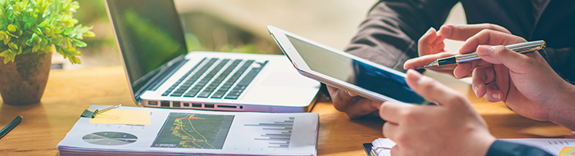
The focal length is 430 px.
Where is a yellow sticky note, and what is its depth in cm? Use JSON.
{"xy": [122, 117], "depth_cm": 51.6}
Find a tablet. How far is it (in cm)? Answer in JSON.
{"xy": [344, 69], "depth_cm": 51.6}
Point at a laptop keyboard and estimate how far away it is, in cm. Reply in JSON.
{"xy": [216, 83], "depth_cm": 62.0}
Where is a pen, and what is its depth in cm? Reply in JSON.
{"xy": [475, 57], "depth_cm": 50.9}
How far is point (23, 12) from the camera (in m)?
0.54
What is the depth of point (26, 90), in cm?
59.5
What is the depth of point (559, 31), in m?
0.64
